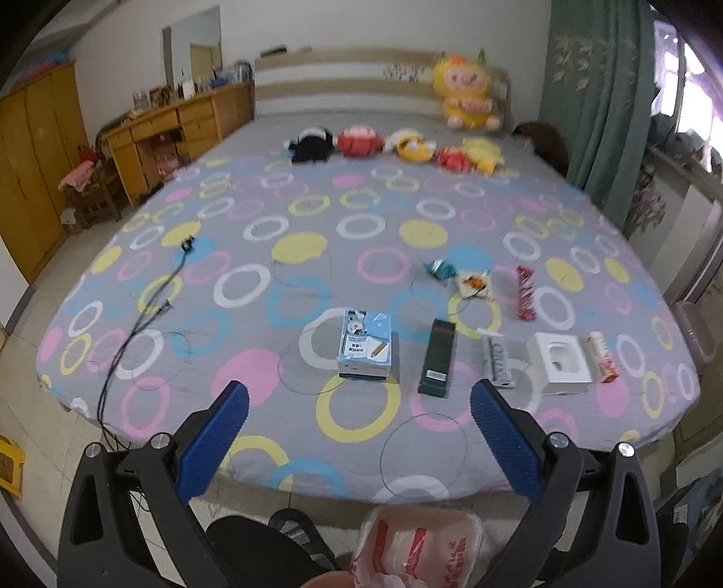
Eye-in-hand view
What is the distance between the camera and the spot at <246, 507>? Reply in plain English.
Answer: I'd say 21.8 inches.
What is the distance between the camera and the spot at <275, 455>? Reply in plain English.
Answer: I'd say 11.2 inches.
What is the distance between the camera and the spot at <308, 73>? Reply in plain English.
Answer: I'd say 54.0 inches.
What is the distance between the camera and the spot at <466, 91>? Reply in plain English.
Answer: I'd say 46.0 inches.
What is the distance between the camera and the spot at <494, 112>? Reply in plain English.
Answer: I'd say 48.0 inches.
